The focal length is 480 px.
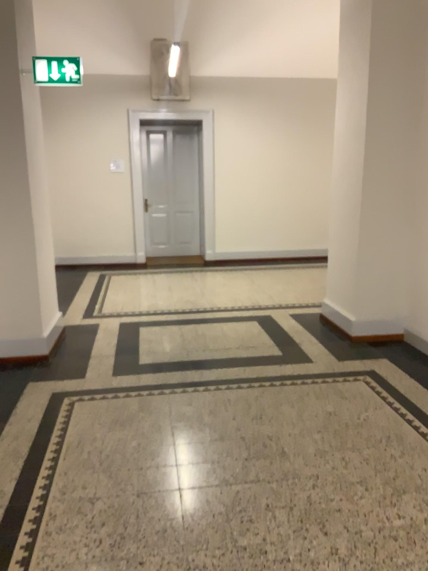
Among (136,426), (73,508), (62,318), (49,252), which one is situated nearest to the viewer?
(73,508)

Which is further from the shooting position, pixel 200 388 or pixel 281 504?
pixel 200 388

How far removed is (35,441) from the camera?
8.93 ft

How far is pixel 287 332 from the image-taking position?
455cm

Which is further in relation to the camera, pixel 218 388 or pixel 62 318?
pixel 62 318

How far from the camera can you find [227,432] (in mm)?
2814

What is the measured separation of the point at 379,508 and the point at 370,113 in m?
3.00

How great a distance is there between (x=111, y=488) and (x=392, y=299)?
3.01m

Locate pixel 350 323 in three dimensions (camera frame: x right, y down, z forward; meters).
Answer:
(1.24, 0.40, 4.34)

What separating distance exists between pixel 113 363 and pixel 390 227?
261 centimetres

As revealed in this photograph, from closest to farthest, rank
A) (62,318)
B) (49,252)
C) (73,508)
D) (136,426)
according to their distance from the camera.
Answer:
(73,508) < (136,426) < (49,252) < (62,318)

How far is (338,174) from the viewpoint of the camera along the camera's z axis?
439 centimetres

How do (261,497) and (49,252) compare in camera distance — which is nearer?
(261,497)

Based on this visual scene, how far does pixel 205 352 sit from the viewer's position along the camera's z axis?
4066 mm

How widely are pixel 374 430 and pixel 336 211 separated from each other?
7.40ft

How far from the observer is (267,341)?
4.30 metres

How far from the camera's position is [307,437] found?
276 cm

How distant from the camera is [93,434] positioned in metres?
2.79

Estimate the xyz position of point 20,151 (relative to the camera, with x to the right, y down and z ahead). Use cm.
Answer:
(-146, -97, 363)

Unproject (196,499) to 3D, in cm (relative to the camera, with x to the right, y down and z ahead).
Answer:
(-8, 103, 224)

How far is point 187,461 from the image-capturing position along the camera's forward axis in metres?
2.53

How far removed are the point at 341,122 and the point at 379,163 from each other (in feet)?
1.96

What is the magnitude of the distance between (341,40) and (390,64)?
70cm
